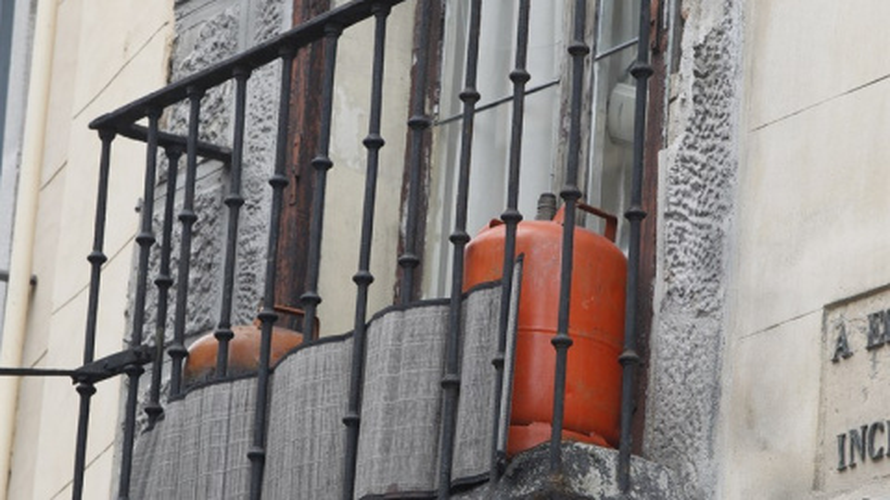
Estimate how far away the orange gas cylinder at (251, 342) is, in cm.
997.0
